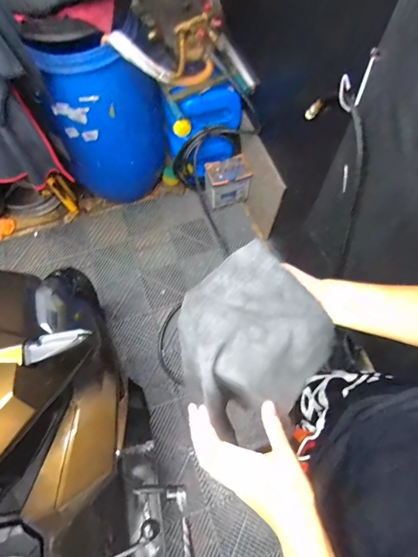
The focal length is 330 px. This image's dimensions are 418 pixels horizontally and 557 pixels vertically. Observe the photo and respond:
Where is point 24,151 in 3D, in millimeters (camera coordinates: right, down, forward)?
(-588, -404, 1048)

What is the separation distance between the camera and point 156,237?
65.42 inches

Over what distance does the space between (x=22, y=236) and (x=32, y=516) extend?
1.438 metres

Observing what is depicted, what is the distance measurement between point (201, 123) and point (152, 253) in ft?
2.086

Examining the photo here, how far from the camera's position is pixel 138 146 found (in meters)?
1.513

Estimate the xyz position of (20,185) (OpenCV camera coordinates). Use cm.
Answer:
(-92.9, -45.9, 162.2)

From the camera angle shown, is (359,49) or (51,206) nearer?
(359,49)

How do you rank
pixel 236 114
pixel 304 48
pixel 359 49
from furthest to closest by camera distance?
pixel 236 114 → pixel 304 48 → pixel 359 49

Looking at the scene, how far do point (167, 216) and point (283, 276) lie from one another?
4.466 ft

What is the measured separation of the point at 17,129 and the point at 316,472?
115.5 cm

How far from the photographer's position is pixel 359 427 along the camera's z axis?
18.82 inches

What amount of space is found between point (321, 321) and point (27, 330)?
447 mm

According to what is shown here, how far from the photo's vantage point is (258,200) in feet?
5.169

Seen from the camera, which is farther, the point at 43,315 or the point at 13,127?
the point at 13,127

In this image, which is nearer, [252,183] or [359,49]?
[359,49]

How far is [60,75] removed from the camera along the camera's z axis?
1.092m

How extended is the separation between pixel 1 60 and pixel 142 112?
2.035ft

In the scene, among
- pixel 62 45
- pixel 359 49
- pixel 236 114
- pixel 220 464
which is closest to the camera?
pixel 220 464

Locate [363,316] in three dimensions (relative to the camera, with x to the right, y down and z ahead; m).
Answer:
(0.205, 0.051, 0.435)

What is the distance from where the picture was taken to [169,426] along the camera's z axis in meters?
1.118

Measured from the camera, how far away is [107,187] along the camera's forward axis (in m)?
1.617

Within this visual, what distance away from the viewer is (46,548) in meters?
0.634

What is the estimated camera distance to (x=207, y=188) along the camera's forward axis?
66.27 inches
